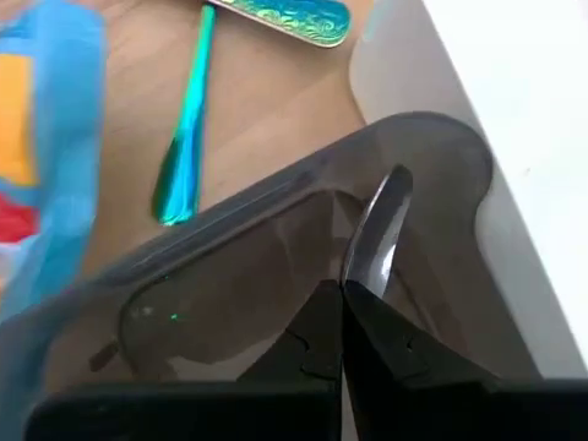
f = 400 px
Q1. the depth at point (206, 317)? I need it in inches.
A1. About 6 in from the camera.

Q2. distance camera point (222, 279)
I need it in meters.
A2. The depth is 0.15 m.

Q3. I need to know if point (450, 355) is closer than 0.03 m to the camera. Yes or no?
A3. No.

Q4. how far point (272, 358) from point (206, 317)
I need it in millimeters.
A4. Just about 96 mm.

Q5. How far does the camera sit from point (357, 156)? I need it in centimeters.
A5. The camera is 14 cm from point (357, 156).

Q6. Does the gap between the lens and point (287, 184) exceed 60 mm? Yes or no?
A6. Yes.

